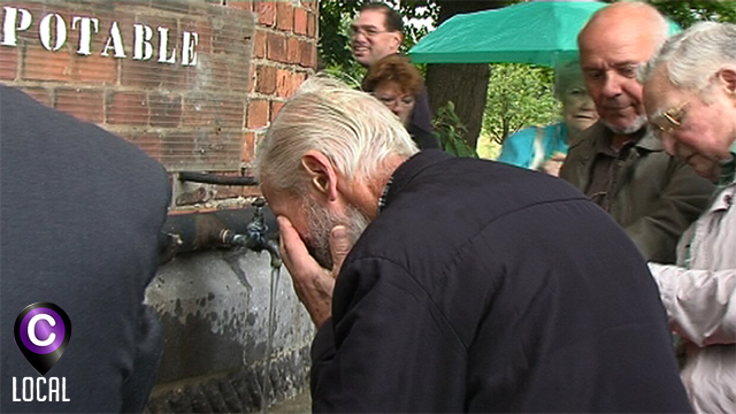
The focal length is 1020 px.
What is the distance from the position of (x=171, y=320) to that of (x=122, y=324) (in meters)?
2.35

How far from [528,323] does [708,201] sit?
116 centimetres

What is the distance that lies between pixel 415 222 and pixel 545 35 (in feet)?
13.3

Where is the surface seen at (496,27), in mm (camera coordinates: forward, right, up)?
(6121, 773, 1085)

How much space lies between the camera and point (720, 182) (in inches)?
93.7

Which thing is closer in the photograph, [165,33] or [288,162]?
[288,162]

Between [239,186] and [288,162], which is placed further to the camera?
[239,186]

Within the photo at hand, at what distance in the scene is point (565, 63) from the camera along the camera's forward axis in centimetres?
405

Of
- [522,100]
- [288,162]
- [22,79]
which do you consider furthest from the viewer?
[522,100]

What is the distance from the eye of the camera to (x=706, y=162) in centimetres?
241

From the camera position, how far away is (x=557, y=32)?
17.4 ft

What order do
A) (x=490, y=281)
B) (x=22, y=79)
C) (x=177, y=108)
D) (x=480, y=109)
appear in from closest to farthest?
1. (x=490, y=281)
2. (x=22, y=79)
3. (x=177, y=108)
4. (x=480, y=109)

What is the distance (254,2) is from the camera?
373 cm

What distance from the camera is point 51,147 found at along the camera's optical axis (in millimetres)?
1171

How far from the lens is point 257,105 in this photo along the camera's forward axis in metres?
3.79

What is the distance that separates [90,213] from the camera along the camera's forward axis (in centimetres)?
117

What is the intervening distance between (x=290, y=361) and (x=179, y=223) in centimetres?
107

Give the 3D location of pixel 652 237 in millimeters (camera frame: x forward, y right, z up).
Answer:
(2664, 747, -80)

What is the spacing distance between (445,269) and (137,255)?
508 mm

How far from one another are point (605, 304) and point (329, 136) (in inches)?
23.1

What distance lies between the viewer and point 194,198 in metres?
3.59

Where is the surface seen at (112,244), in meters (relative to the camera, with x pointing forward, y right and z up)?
(1.17, -0.30, -0.04)

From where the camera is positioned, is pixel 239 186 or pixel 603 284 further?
pixel 239 186
